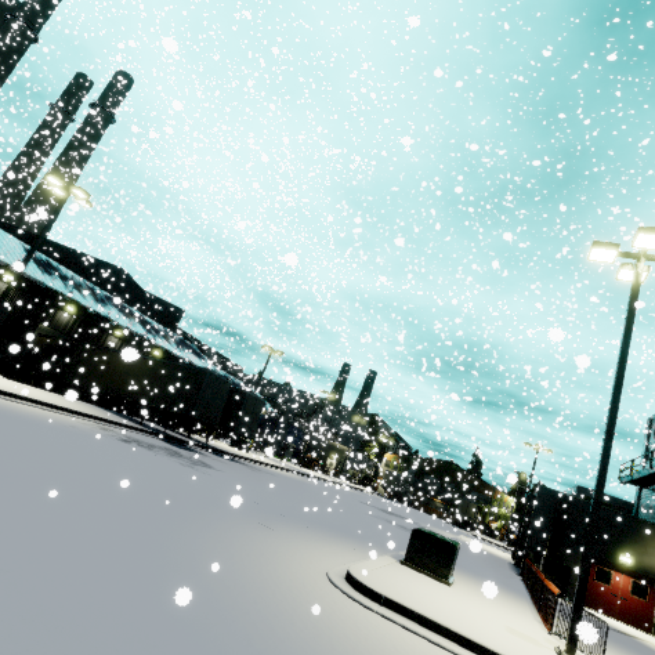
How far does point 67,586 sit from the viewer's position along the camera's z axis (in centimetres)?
479

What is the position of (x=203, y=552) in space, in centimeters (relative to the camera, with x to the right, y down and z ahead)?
(-221, 400, 787)

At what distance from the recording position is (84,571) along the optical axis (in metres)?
5.33

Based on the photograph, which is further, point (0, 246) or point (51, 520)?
point (0, 246)

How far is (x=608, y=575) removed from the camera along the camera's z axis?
22895 millimetres

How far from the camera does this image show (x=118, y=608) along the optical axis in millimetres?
4765

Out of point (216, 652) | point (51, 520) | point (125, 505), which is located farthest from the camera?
point (125, 505)

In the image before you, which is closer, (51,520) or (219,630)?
(219,630)

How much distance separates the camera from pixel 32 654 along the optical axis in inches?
140

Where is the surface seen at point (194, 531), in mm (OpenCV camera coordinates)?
(-2720, 4150, 8986)

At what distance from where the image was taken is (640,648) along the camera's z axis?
15.9 metres

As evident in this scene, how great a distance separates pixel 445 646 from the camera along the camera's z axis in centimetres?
770

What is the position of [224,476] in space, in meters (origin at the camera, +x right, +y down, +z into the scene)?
(-4.65, 6.69, 19.86)

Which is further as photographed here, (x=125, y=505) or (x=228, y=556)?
(x=125, y=505)

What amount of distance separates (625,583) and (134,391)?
93.4 feet

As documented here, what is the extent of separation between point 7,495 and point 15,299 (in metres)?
28.6

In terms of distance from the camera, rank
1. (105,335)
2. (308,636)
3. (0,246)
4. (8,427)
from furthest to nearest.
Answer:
(105,335)
(0,246)
(8,427)
(308,636)

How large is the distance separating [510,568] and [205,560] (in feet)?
82.7

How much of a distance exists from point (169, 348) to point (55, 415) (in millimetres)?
17715

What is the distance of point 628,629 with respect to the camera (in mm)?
20269

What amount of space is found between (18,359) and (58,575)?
32.0 m

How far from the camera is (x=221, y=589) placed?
255 inches

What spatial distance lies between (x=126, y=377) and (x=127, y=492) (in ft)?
62.2
